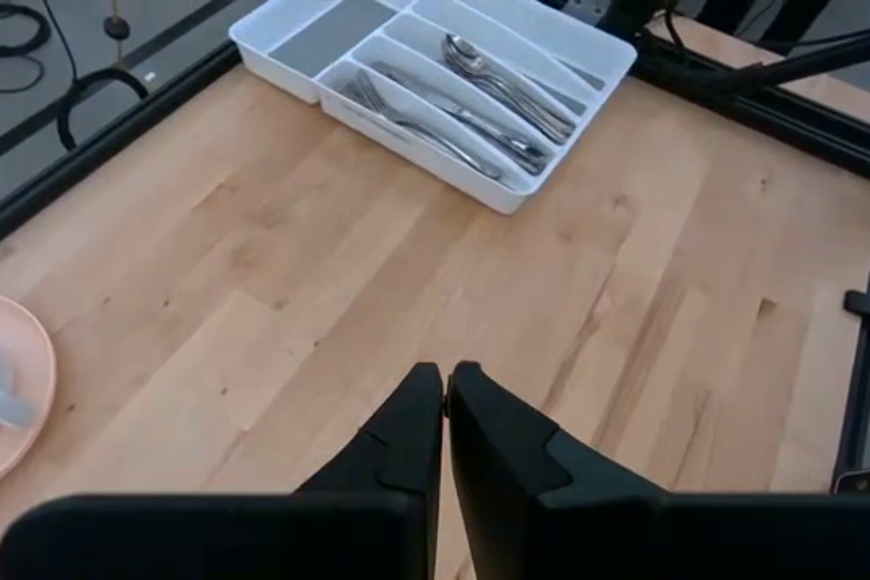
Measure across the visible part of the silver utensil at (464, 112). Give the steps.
True size ≈ 20.2 cm
Edge pixels: (399, 68), (545, 166)
Apparent size = √((545 − 399)² + (166 − 68)²) = 176 px
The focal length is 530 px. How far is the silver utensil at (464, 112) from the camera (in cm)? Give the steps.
Depth = focal length × true size ÷ apparent size = 530 × 20.2 ÷ 176 = 60.8 cm
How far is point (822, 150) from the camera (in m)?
0.621
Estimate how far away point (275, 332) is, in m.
0.457
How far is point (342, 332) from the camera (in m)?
0.463
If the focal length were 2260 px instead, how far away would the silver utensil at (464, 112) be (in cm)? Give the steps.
Depth = focal length × true size ÷ apparent size = 2260 × 20.2 ÷ 176 = 259.4 cm
